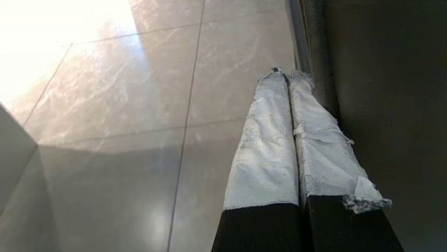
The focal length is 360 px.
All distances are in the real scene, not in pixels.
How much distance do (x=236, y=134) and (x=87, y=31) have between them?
110.2 cm

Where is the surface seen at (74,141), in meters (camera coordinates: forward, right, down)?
(1.266, -0.501, 0.051)

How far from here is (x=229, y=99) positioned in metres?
1.244

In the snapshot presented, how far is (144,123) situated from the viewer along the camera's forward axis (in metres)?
1.255

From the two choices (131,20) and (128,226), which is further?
(131,20)

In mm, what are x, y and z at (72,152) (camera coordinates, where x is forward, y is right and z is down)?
(1235, -495, 86)

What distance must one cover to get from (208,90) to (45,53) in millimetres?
918

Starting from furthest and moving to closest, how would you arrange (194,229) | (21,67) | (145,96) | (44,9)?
(44,9)
(21,67)
(145,96)
(194,229)

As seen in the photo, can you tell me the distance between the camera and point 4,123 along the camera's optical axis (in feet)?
3.814

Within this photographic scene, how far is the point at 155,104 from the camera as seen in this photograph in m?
1.310

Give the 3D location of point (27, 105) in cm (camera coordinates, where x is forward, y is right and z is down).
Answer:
(147.4, -76.9, -8.2)

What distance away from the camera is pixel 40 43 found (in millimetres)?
1811

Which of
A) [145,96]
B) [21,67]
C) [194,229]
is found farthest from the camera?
[21,67]

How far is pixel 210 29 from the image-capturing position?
1576 mm

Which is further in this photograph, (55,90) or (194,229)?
(55,90)

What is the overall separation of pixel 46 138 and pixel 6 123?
0.534ft

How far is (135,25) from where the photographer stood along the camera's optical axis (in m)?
1.737

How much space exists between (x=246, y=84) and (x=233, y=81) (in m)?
0.059

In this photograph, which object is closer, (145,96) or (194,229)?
(194,229)

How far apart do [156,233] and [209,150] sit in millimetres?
282

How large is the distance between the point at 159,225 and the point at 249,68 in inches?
25.60

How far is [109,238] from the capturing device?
0.984 metres

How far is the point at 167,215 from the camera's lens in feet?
3.243
